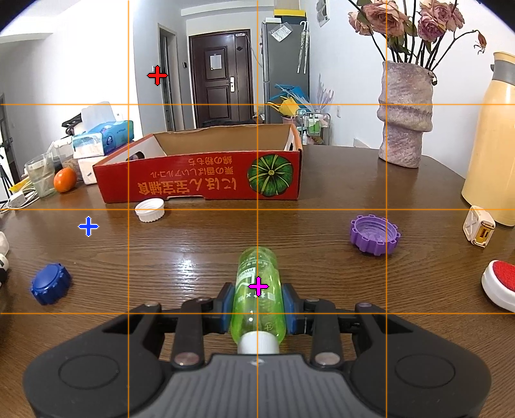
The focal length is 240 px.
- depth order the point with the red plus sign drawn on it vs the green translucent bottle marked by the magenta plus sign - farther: The point with the red plus sign drawn on it
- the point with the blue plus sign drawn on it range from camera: 0.294 metres
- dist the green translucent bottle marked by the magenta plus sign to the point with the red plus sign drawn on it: 3.559 metres
